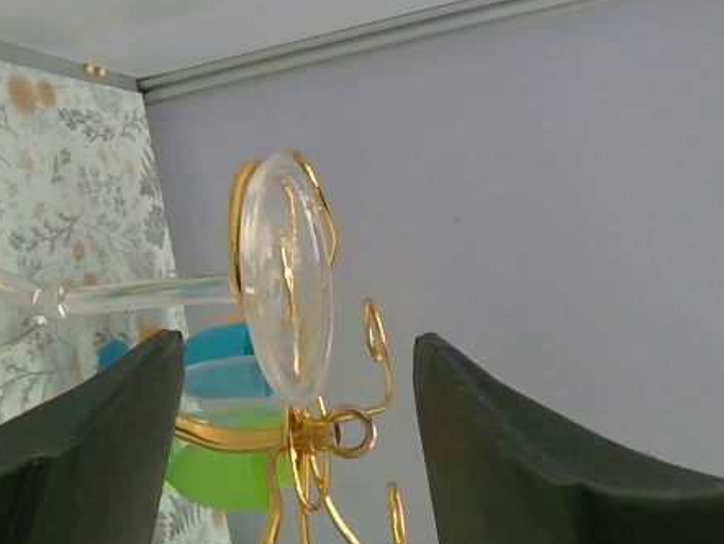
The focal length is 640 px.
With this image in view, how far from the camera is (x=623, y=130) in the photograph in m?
0.794

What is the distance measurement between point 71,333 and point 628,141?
674 mm

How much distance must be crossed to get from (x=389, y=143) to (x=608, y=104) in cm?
27.1

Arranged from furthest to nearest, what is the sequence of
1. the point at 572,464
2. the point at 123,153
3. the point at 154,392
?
the point at 123,153 → the point at 154,392 → the point at 572,464

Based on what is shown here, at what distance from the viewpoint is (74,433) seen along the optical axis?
0.273 ft

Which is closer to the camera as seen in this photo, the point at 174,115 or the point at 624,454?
the point at 624,454

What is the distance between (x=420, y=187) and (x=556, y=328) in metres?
0.252

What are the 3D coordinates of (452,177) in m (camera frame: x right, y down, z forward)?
(0.117, -0.122, 0.837)

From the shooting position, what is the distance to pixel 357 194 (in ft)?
2.824

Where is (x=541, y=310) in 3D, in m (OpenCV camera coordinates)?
(0.230, 0.049, 0.842)

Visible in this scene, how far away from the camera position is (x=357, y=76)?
0.837m

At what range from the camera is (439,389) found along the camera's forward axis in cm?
12.1

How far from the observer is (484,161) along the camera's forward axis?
2.715ft

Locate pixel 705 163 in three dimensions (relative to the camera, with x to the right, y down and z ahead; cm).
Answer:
(40.7, -13.0, 78.3)

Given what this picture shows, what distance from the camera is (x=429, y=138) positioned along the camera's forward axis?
0.834 metres

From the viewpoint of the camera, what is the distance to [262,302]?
0.172 m

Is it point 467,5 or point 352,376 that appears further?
point 352,376

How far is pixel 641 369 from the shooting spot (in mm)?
831

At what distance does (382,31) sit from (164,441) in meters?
0.763

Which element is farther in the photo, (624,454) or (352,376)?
(352,376)

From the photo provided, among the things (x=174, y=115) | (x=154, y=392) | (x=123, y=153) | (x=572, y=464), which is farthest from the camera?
(x=174, y=115)

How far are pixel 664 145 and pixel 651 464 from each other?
80.1 cm

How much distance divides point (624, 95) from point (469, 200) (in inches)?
8.70
